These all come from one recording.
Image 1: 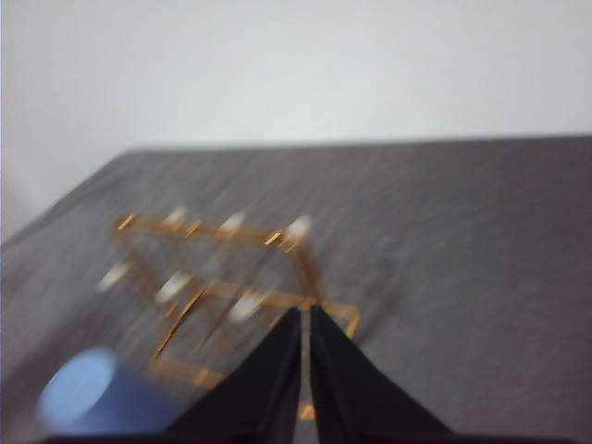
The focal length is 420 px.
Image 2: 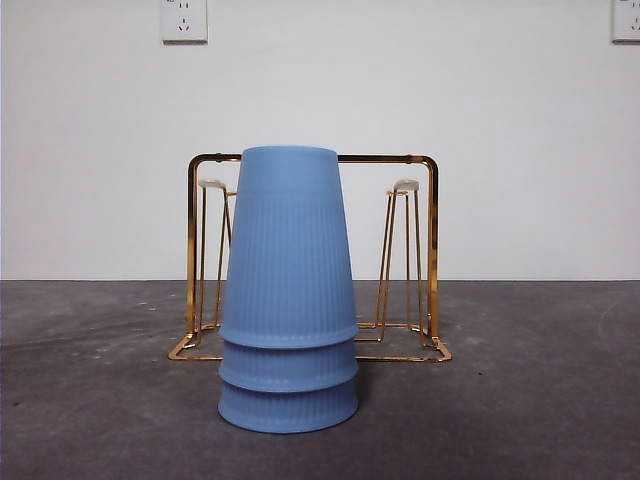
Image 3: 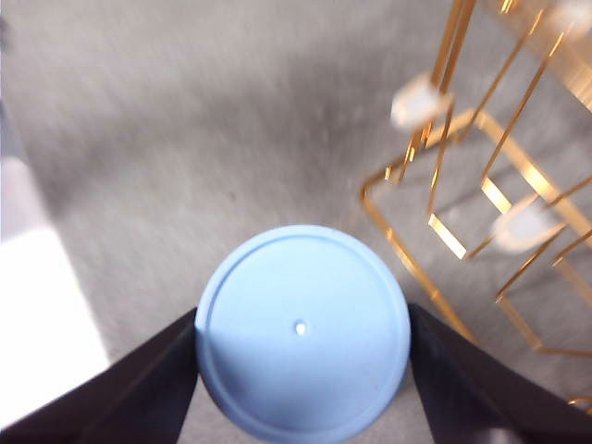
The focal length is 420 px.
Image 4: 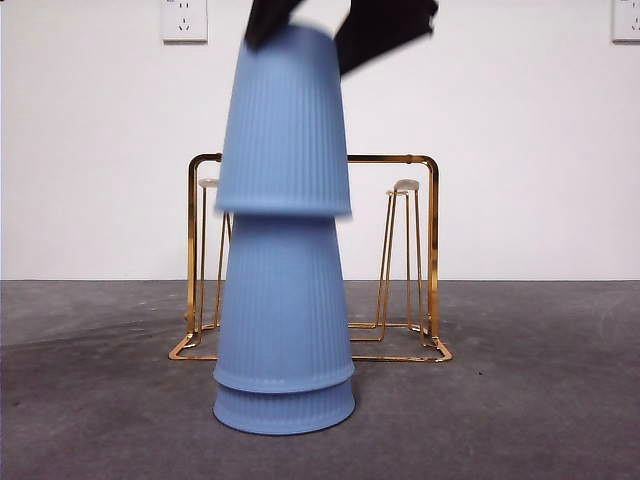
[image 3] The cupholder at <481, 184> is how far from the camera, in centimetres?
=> Approx. 34.3 cm.
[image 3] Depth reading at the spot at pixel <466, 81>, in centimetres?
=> Approx. 37.5 cm.
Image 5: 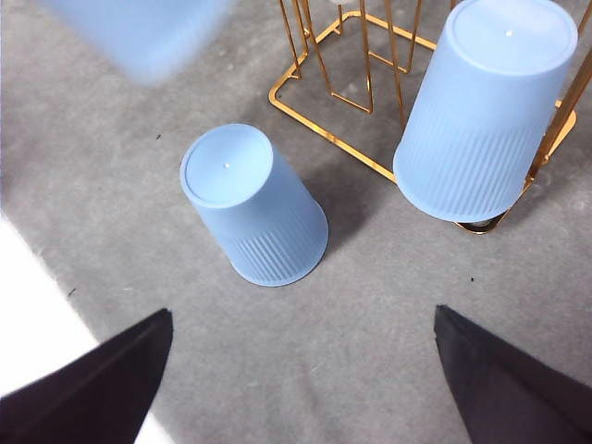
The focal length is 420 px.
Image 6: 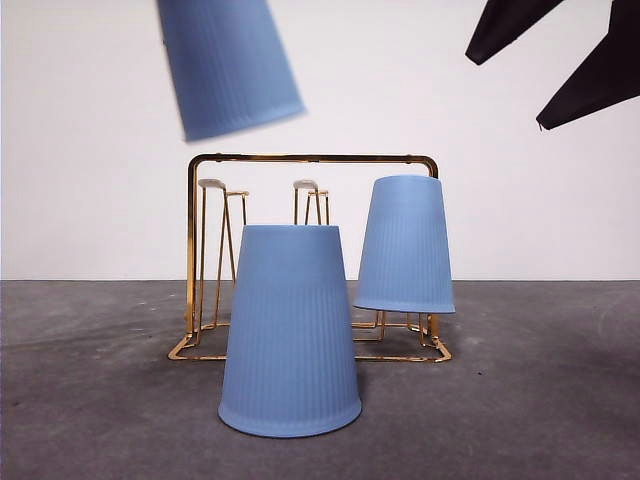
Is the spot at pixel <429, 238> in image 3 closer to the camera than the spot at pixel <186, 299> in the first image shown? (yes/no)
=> Yes.
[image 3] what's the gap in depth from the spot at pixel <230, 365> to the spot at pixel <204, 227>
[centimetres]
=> Approx. 25.6 cm.
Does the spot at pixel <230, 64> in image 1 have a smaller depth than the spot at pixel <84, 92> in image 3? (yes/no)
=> No.
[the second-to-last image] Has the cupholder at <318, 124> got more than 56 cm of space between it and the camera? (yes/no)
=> No.
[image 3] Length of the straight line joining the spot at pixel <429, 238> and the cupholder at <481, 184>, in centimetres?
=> Approx. 6.3 cm.
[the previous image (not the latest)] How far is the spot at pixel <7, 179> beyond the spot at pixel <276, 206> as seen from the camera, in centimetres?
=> Approx. 17.4 cm.
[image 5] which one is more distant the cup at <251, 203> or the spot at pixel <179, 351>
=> The spot at pixel <179, 351>.
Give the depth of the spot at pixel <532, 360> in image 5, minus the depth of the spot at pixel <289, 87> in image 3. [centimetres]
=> -30.9 cm.
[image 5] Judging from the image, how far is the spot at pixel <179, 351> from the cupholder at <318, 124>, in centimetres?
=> Approx. 21.5 cm.
